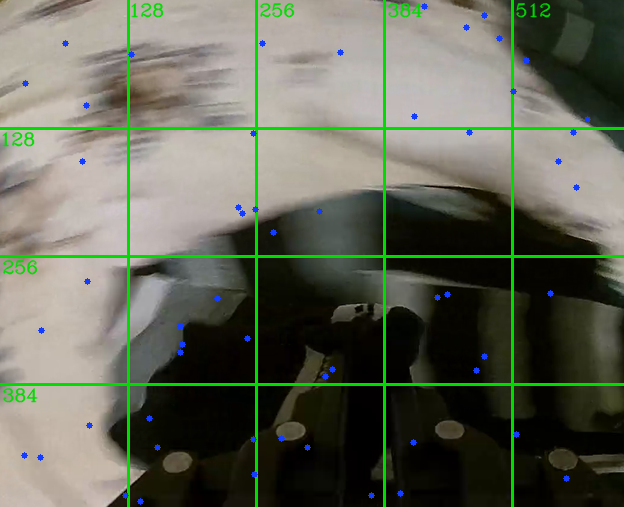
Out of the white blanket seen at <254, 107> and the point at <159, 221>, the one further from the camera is the white blanket seen at <254, 107>.
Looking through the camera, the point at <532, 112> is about 46.0 centimeters away.
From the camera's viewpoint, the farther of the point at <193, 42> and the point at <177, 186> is the point at <193, 42>.
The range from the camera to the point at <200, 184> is 31.3 centimeters.
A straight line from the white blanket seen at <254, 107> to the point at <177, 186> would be 12.2 centimeters long.
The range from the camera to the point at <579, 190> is 41.5 centimeters.
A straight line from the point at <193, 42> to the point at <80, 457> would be 45.3 centimeters long.
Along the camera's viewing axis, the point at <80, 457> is 19.9 centimeters out.
